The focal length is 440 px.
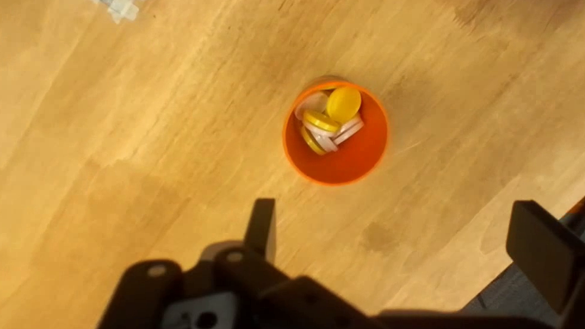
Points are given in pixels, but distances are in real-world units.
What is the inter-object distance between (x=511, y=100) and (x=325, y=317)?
0.370 meters

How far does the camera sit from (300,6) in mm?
362

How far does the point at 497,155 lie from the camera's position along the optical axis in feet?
1.341

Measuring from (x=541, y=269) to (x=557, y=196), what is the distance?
0.341 meters

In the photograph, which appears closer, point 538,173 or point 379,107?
point 379,107

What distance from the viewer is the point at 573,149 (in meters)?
0.406

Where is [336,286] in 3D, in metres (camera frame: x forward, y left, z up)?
(0.466, -0.047, -0.130)

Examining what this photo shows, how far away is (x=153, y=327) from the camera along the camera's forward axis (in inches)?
3.55

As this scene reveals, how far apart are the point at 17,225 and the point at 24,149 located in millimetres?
82

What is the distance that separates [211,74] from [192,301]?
29.8 centimetres

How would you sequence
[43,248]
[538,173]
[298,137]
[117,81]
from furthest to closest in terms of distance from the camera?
[43,248] → [538,173] → [117,81] → [298,137]

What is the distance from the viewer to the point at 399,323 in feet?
0.307

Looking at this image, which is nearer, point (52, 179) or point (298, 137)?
point (298, 137)

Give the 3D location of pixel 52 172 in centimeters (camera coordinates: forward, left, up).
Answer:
(41.9, 22.4, -0.8)

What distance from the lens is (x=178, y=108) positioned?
395 mm

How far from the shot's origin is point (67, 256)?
452 millimetres

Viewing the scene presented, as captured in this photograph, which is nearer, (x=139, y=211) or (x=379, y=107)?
(x=379, y=107)

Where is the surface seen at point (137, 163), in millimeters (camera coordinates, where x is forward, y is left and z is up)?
(415, 144, 1)

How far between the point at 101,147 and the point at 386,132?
10.24 inches

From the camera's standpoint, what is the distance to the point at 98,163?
415 millimetres

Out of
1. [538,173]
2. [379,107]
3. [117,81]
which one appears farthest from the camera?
[538,173]

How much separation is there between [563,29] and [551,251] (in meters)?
0.315

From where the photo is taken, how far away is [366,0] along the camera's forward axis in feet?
1.181
